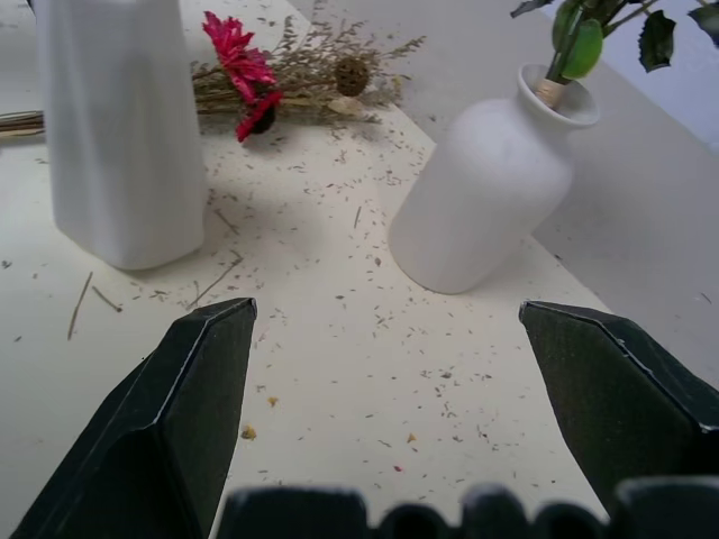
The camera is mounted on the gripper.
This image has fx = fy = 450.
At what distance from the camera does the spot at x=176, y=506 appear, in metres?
Maybe 0.063 m.
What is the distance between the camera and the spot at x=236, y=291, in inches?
Roughly 10.3 in.
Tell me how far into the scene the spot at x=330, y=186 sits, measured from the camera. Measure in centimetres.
I'd estimate 33.4 cm.
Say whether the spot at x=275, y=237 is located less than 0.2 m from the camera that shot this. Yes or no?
No.
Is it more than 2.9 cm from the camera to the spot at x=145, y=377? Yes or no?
Yes.
